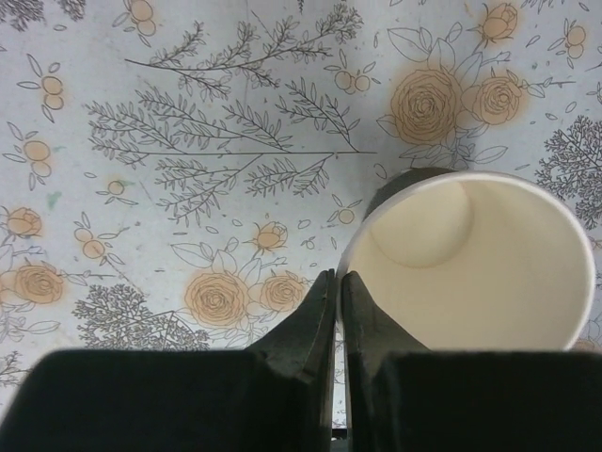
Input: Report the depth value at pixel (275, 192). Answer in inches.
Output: 9 in.
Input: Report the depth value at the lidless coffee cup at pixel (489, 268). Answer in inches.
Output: 7 in.
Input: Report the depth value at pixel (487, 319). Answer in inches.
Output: 7 in.
